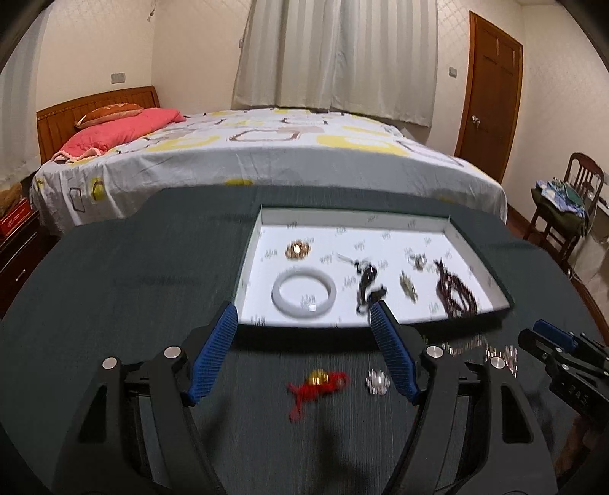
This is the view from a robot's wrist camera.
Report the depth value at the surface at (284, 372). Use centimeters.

The surface at (284, 372) sits about 18 cm away.

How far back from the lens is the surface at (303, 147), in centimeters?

54 cm, roughly.

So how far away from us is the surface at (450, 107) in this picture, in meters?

About 1.55 m.

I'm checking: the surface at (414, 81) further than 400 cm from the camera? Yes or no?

no

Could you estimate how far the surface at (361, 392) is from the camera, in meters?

Around 0.17 m.

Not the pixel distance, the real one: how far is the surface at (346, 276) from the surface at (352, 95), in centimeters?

About 177 cm apart.

